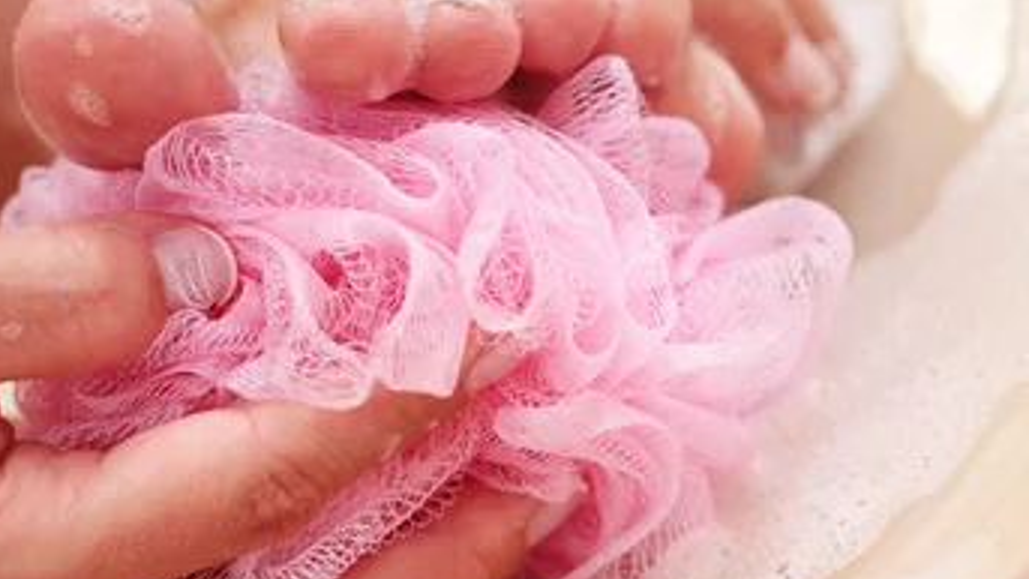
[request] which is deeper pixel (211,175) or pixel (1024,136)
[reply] Pixel (1024,136).
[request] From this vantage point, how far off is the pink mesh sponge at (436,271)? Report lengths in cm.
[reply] Approximately 41.4 cm.
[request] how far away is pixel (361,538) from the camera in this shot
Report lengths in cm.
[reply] Approximately 42.4 cm.
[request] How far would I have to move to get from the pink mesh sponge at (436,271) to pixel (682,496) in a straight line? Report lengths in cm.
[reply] Approximately 5.6 cm.
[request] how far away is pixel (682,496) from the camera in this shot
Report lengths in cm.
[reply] Approximately 44.4 cm.
